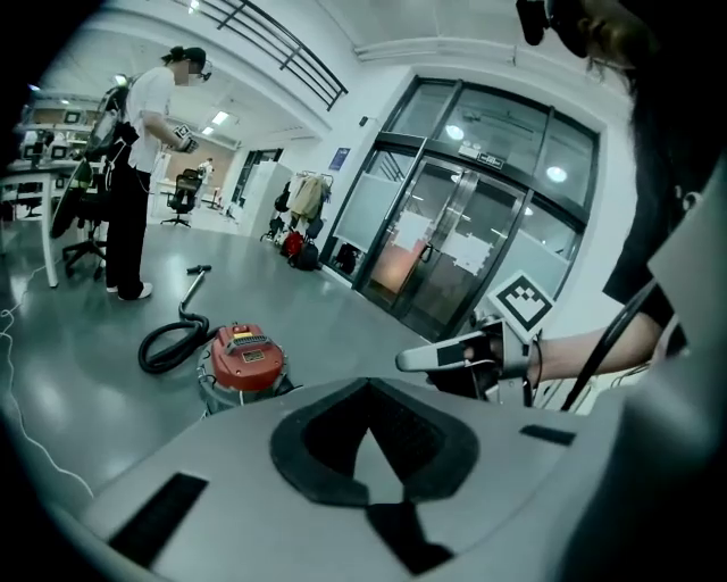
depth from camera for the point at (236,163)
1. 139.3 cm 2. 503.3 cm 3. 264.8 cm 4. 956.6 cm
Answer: 2.
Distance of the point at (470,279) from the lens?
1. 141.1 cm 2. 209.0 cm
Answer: 2.
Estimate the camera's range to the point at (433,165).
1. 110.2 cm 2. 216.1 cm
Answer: 2.
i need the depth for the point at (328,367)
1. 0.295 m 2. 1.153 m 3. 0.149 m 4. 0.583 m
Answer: 2.
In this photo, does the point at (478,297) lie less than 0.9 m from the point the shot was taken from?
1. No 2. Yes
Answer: 1.
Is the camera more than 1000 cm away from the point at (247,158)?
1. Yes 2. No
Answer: 2.
